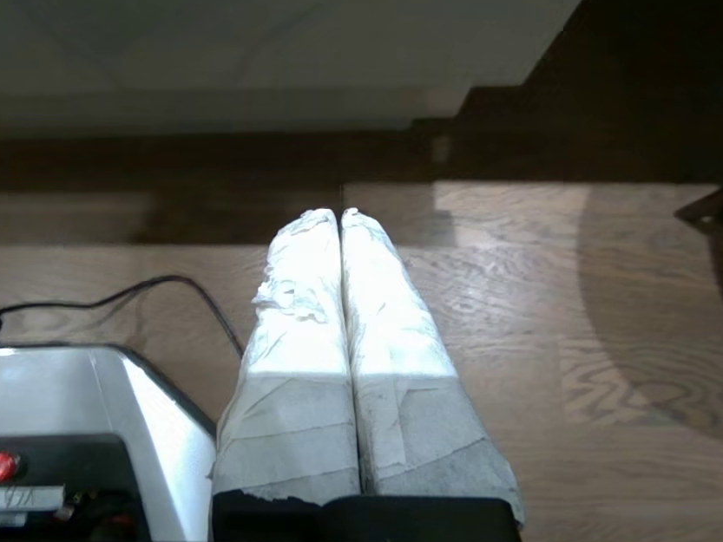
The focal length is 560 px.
Query: Distance of the wooden floor at <599, 339> from the lens? In centimeters, please. Number only.
Result: 87.5
Query: Distance of the spot at <583, 285> from the lens? In centimeters, please. Number only.
Result: 88.7
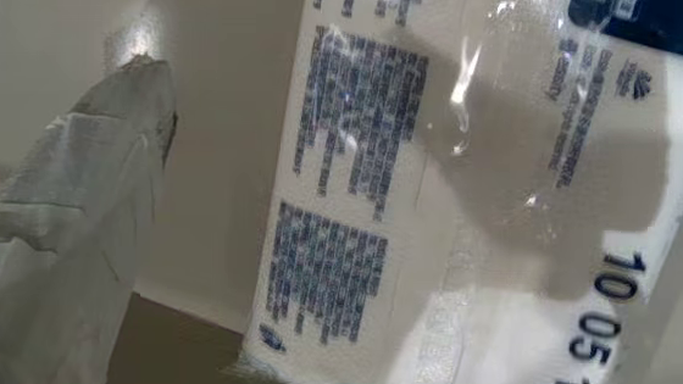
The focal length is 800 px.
Query: Distance of the white pack at <484, 84> from the lens? In centimeters, please. Number only.
Result: 18.6
Query: Distance of the spot at <195, 103> from the lens? In centimeters, please. Number only.
Result: 25.8
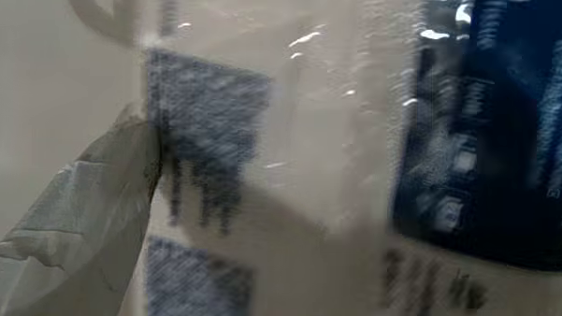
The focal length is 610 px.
Query: Distance of the spot at <168, 124> from the lens? In centimeters, please. Number only.
Result: 12.9
Query: Distance of the spot at <24, 88> from the lens? In centimeters, please. Number only.
Result: 20.4
